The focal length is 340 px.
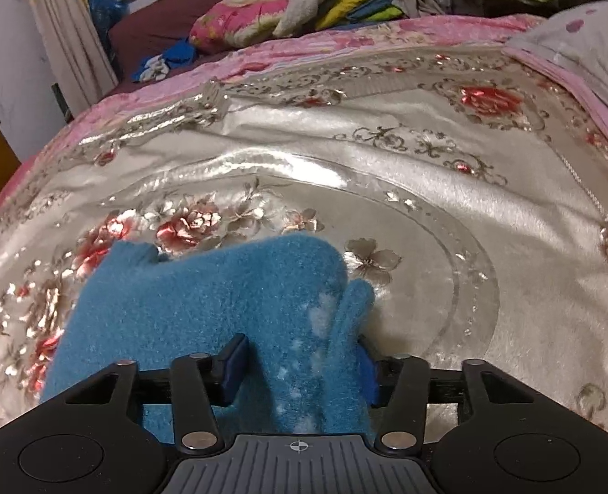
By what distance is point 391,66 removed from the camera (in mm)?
519

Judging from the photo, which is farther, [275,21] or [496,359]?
[275,21]

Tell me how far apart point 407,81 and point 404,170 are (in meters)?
0.24

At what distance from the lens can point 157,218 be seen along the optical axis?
370mm

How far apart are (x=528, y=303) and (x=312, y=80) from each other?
1.636 feet

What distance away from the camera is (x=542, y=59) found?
15.88 inches

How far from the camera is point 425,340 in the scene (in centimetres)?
20.2

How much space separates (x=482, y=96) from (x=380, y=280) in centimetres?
35.3

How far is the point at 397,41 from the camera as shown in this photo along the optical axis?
25.09 inches

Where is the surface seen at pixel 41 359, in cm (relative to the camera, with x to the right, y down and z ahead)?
(-27.4, 11.5, 26.3)

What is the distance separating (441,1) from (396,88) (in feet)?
4.33

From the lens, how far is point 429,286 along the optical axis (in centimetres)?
23.1

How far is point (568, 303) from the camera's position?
19.1cm

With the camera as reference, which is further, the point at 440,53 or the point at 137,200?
the point at 440,53

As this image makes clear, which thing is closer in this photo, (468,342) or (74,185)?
(468,342)

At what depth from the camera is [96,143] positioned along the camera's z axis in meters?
0.65

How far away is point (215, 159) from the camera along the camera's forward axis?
414 mm

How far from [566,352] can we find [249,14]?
5.039 feet

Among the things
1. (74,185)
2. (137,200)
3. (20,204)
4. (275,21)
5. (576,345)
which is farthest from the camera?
(275,21)

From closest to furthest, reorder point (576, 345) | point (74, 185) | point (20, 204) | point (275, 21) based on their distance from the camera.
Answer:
point (576, 345) → point (74, 185) → point (20, 204) → point (275, 21)

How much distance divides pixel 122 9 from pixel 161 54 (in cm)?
63.7

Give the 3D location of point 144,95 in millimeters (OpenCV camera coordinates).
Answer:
(-492, -475, 897)

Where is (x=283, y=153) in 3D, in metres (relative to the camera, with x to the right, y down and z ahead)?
(-0.023, -0.108, 0.386)
